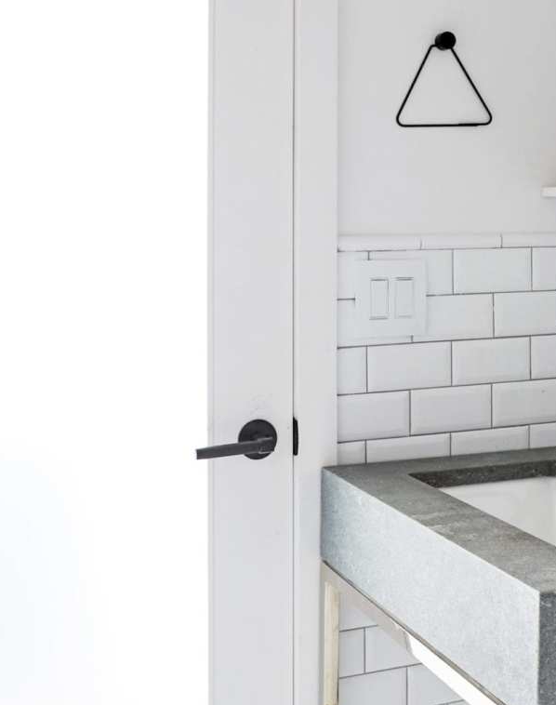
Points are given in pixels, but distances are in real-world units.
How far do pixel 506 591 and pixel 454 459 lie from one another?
2.23ft

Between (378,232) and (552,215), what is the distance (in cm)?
36

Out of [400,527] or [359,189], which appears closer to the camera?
[400,527]

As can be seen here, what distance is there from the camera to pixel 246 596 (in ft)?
6.24

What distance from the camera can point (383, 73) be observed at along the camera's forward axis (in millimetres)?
1952

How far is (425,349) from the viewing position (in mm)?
1993

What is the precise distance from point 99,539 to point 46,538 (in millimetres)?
82

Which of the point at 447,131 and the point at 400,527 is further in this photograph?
the point at 447,131

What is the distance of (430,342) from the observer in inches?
78.6

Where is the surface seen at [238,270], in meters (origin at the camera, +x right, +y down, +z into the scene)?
(-0.06, -0.13, 1.87)

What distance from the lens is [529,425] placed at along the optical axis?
2.07 m

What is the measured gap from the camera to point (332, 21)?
6.21 feet

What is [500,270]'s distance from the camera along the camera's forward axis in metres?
2.04

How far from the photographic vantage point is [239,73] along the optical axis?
73.0 inches

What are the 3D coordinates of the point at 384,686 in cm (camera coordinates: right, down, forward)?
(19, 60, 199)

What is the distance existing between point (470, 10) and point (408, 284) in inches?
19.8

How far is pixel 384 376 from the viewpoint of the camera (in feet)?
6.46

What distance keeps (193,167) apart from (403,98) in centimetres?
40

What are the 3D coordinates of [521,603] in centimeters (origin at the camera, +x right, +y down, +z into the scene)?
(28, 29, 127)

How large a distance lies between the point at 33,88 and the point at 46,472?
1.95 ft
